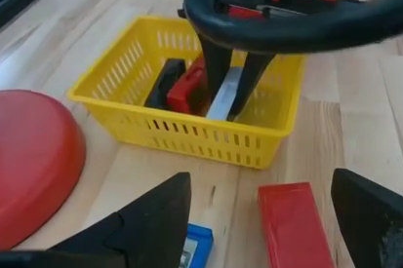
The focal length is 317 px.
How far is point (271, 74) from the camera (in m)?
0.280
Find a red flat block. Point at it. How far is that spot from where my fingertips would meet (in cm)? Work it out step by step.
Where the fingertips would meet: at (265, 182), depth ≈ 11.0 cm
Red flat block: at (295, 234), depth ≈ 18.5 cm
Ahead = object depth - fingertip depth = 18.5 - 11.0 = 7.5 cm
Right of the fingertips ≈ 2.4 cm
Down from the fingertips ≈ 4.4 cm
Straight-line distance = √(ahead² + right² + down²) = √(7.5² + 2.4² + 4.4²) = 9.0 cm
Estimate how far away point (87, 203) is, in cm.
22.1
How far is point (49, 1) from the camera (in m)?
0.436
